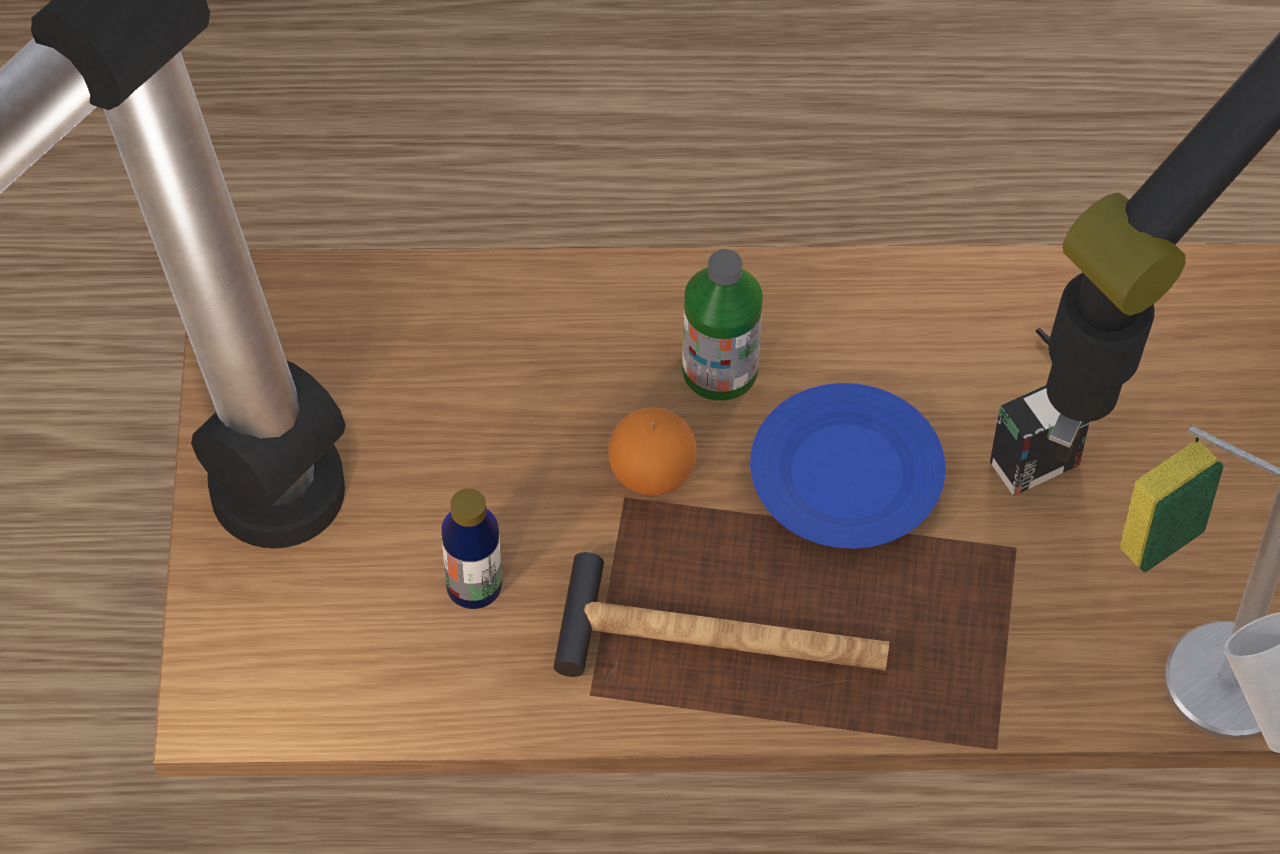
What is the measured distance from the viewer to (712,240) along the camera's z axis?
4.13 m

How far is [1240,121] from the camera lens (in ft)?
7.96

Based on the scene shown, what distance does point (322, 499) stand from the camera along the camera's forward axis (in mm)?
2879

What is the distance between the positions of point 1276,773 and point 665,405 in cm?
110.7

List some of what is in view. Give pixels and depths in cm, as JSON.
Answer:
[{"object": "sponge", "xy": [1171, 505], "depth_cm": 253.9}, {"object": "hammer", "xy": [691, 629], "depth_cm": 282.3}]

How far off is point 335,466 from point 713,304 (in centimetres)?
36.3

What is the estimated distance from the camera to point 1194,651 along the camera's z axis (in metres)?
2.83

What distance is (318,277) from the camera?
3051mm

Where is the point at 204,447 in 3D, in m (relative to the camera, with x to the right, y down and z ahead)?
(-0.375, 0.018, 2.820)

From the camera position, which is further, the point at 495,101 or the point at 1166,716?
the point at 495,101

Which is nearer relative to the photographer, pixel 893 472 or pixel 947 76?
pixel 893 472

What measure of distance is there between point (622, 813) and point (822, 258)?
2.900 feet

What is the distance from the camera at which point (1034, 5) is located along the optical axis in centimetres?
434.0

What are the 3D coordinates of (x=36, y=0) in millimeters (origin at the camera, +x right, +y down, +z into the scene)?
(-797, -564, 4332)

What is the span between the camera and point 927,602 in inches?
112.86

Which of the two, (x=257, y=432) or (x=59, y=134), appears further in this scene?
(x=257, y=432)

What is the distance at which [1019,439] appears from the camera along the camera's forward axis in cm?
285.8

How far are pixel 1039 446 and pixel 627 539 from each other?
1.218 feet
